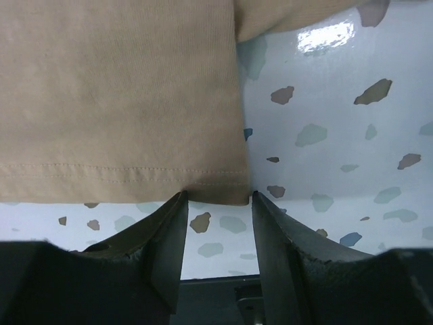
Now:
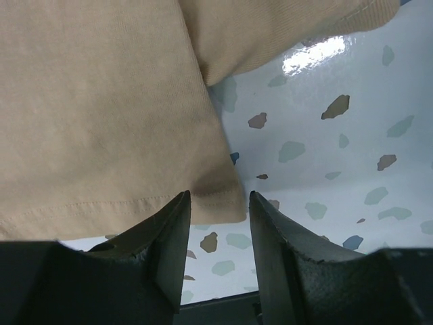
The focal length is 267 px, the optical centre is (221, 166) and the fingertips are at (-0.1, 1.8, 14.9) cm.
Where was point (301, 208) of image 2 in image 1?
[307, 198]
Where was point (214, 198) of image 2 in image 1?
[217, 177]
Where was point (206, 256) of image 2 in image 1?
[194, 236]
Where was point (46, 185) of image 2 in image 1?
[19, 138]
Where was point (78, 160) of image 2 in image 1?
[61, 112]
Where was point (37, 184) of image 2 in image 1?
[7, 135]
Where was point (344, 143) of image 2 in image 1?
[370, 135]
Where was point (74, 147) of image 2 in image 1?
[59, 95]
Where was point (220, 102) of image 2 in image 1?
[244, 66]
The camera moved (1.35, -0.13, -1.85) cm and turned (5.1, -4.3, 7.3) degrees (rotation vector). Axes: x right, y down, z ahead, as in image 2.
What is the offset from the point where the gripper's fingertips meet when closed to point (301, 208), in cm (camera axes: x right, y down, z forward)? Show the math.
In image 1: (307, 198)
Lens distortion: small
Without the rotation = (307, 198) rotated by (-5.1, 4.3, -7.3) degrees = (336, 211)
Shift in x = 336 - 301 = 35 px
Pixels from centre = 336 - 221 = 115 px
Depth = (focal length * move right - pixels from centre * move ahead) / shift = (267 * 1.35 - 115 * (-1.85)) / 35 = (360.45 - (-212.75)) / 35 = 573.2 / 35 = 16.4 cm
Right of the camera = (x - centre x) * depth / focal length = (301 - 221) * 16.4 / 267 = 4.9 cm
Down from the camera = (y - centre y) * depth / focal length = (208 - 166) * 16.4 / 267 = 2.6 cm
From the fingertips = (right, down, depth) - fingertips = (4.9, 2.6, 16.4) - (-0.1, 1.8, 14.9) = (5.0, 0.8, 1.5) cm
Is that point where the fingertips would close? no
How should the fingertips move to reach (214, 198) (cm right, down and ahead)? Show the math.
In image 1: (217, 177)
Lens distortion: small
Without the rotation = (217, 177) rotated by (-5.1, 4.3, -7.3) degrees = (240, 200)
Shift in x = 240 - 214 = 26 px
Pixels from centre = 240 - 221 = 19 px
Depth = (focal length * move right - pixels from centre * move ahead) / shift = (267 * 1.35 - 19 * (-1.85)) / 26 = (360.45 - (-35.15)) / 26 = 395.6 / 26 = 15.2 cm
Right of the camera = (x - centre x) * depth / focal length = (214 - 221) * 15.2 / 267 = -0.4 cm
Down from the camera = (y - centre y) * depth / focal length = (198 - 166) * 15.2 / 267 = 1.8 cm
From the fingertips = (right, down, depth) - fingertips = (-0.4, 1.8, 15.2) - (-0.1, 1.8, 14.9) = (-0.3, 0.0, 0.3) cm
Is that point where the fingertips would close? yes
